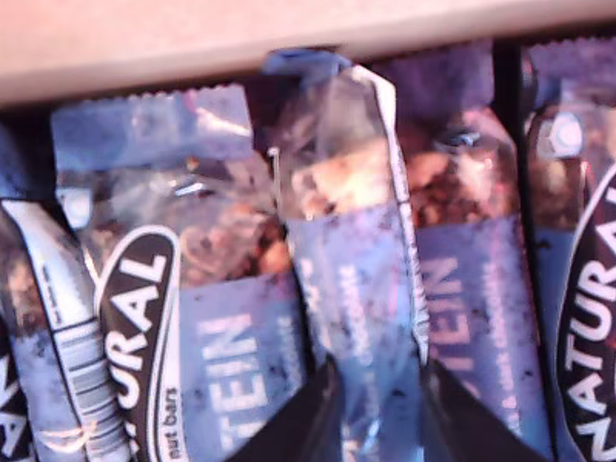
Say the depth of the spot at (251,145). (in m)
Around 0.125 metres
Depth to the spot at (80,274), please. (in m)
Around 0.142 metres
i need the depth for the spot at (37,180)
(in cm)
Around 14.1 centimetres
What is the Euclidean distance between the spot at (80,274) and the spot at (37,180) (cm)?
Around 2.0 centimetres
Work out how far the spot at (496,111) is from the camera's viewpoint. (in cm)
Around 13.3 centimetres
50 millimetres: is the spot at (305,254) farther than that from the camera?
Yes
